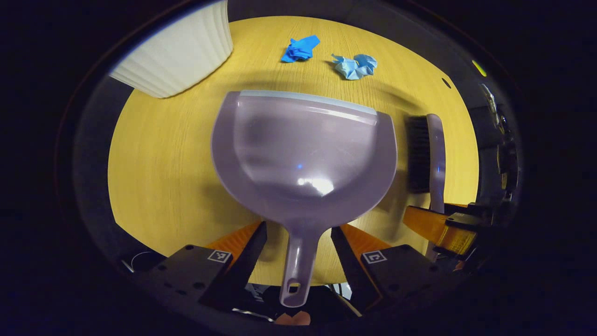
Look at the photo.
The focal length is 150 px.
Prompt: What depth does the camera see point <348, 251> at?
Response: 0.090 meters.

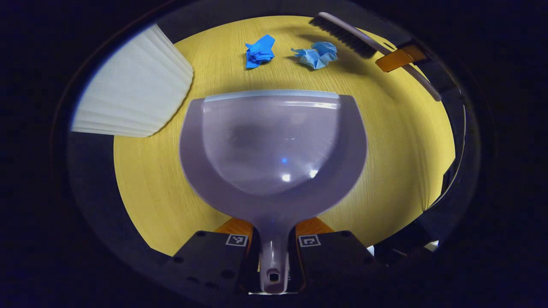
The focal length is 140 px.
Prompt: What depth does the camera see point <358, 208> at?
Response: 0.163 meters.

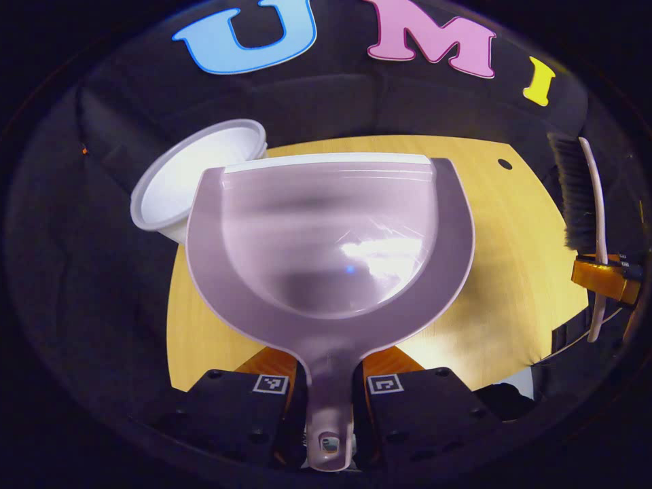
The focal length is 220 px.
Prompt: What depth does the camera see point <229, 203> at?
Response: 0.157 meters.

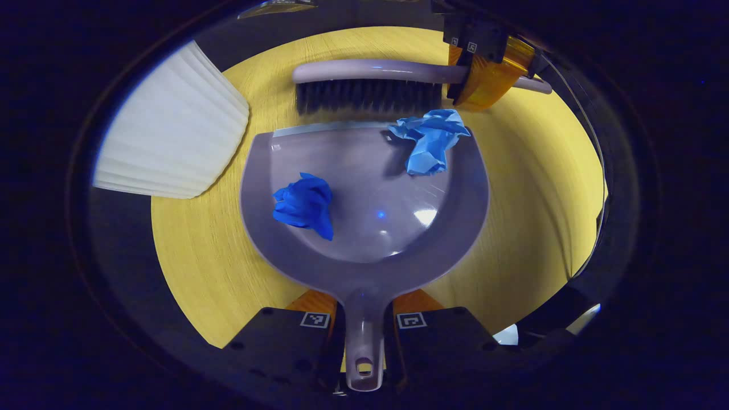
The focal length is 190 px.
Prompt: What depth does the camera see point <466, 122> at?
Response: 0.172 meters.

